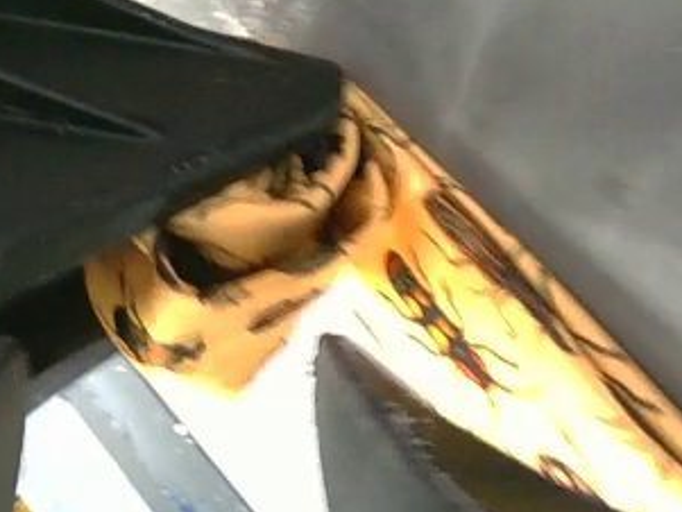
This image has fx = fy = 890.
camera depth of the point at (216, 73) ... 15.0 cm.
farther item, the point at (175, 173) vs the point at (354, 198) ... The point at (354, 198).
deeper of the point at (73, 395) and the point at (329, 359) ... The point at (73, 395).
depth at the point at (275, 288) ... 14.8 cm.
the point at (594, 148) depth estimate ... 13.2 cm.
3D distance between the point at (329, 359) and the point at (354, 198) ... 3.2 cm.
